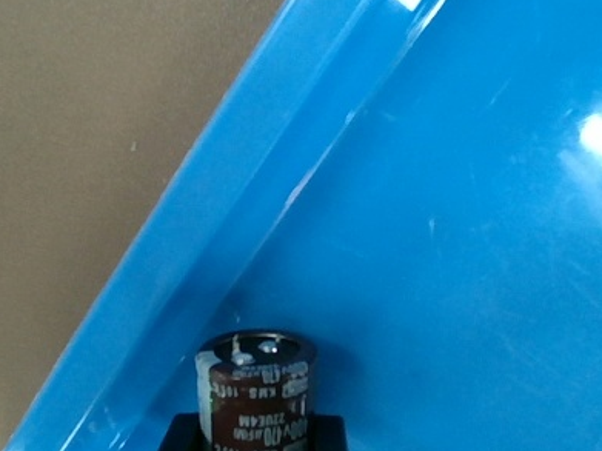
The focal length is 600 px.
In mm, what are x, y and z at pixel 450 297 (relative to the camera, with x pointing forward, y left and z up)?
(153, -38, -19)

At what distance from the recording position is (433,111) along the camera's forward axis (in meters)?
0.143

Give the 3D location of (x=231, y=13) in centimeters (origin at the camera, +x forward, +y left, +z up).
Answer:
(14.9, 1.7, 5.3)

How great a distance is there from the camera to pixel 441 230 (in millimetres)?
149

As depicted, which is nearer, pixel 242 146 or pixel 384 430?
pixel 242 146

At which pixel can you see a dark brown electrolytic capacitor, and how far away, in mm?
[254, 437], 136 mm

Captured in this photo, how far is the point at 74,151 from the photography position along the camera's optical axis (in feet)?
0.536

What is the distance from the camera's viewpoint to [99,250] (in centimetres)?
16.9

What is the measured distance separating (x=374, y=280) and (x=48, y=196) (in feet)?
0.309

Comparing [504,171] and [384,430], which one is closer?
[504,171]

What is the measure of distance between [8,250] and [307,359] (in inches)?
3.80

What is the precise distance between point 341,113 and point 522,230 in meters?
0.053

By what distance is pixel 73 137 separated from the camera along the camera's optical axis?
16.3 centimetres

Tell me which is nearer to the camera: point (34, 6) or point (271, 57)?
point (271, 57)

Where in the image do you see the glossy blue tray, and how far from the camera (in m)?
(536,256), 0.148 m

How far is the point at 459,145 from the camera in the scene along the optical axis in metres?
0.144

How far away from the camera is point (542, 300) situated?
0.150 meters

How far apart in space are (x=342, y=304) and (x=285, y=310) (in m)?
0.016

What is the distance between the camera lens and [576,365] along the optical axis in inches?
6.03
